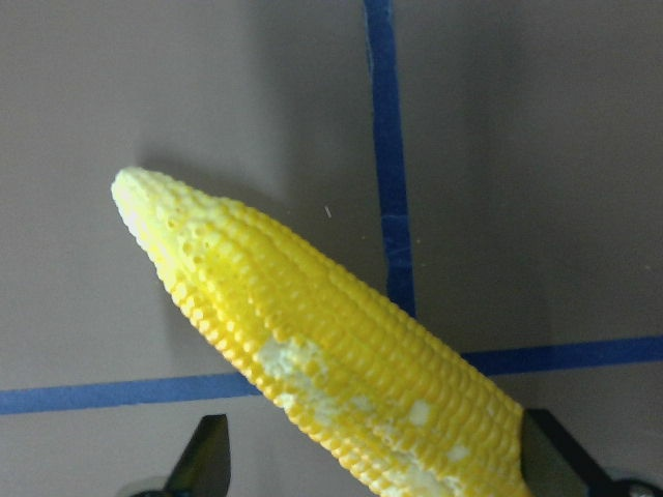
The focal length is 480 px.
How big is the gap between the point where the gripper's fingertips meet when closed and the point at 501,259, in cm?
7.6

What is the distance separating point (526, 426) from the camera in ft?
0.462

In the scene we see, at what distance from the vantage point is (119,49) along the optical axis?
17.1cm

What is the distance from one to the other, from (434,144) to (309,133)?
0.045 meters

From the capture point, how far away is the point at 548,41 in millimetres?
167

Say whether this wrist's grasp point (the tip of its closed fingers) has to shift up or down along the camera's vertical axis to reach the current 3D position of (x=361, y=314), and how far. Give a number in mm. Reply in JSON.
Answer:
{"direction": "up", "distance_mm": 38}

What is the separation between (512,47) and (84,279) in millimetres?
179

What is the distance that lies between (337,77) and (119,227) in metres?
0.098

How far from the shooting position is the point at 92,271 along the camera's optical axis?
18.5 cm

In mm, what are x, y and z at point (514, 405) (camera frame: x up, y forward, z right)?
(-49, 151, 57)

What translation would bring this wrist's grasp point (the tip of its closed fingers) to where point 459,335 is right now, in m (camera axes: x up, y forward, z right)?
(0.025, 0.024, 0.035)

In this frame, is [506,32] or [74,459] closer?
[506,32]

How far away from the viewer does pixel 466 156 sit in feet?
0.570

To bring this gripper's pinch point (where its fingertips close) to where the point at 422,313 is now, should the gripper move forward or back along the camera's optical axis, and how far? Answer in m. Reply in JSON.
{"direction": "forward", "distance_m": 0.023}

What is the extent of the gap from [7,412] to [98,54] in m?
0.146

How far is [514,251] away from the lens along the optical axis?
178 millimetres

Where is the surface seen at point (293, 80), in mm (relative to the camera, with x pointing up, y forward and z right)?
(61, 171, -14)

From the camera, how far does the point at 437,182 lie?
17.5 centimetres

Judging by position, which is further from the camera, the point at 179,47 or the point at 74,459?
the point at 74,459

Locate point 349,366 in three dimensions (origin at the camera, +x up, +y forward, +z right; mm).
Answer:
(-33, 138, 4)

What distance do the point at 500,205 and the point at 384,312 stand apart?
6.4 centimetres

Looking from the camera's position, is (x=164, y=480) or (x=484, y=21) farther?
(x=164, y=480)

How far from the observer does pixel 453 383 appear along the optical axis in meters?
0.143

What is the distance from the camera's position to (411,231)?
0.179 m

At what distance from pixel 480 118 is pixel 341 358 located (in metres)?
0.099
